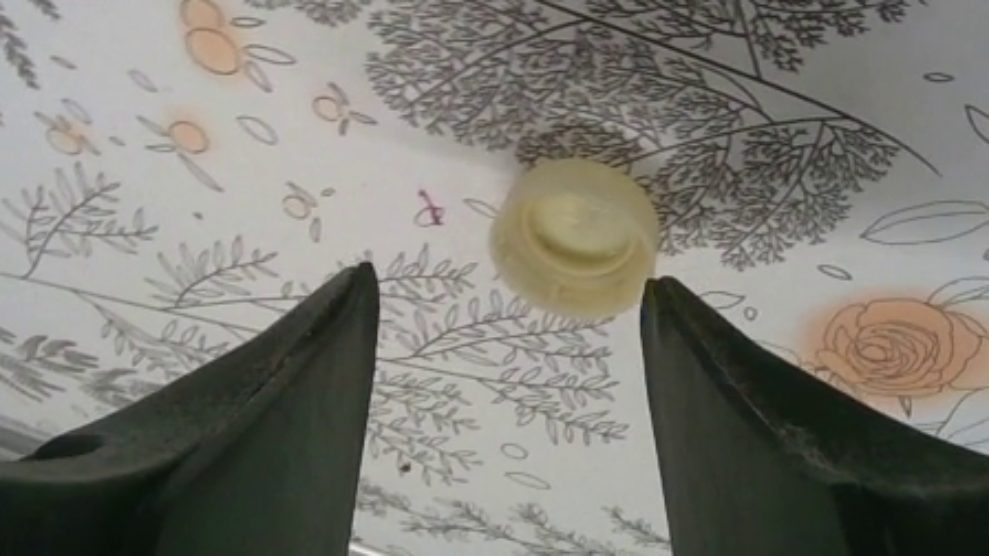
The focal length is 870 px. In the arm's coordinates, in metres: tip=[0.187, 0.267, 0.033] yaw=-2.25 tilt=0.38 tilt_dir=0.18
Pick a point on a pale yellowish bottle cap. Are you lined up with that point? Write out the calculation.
Pale yellowish bottle cap: pixel (575, 230)
Spot straight below the gripper: (529, 242)
Offset right in the picture ~ 0.008 m
Offset up in the picture ~ 0.001 m
Picture right, in the arm's axes = (cos(yaw), sin(yaw)) = (cos(-2.25), sin(-2.25)) = (-0.628, -0.778)
Picture up, in the arm's axes = (-sin(yaw), cos(yaw)) = (0.778, -0.628)
Move = offset right * picture right + offset up * picture up = 0.008 * (-0.628, -0.778) + 0.001 * (0.778, -0.628) = (-0.004, -0.007) m
Target = tip + move = (0.187, 0.267) + (-0.004, -0.007) = (0.183, 0.260) m
Length of the move = sqrt((-0.004)**2 + (-0.007)**2) = 0.008 m
Lined up (within 0.02 m)? 0.008 < 0.02, so yes
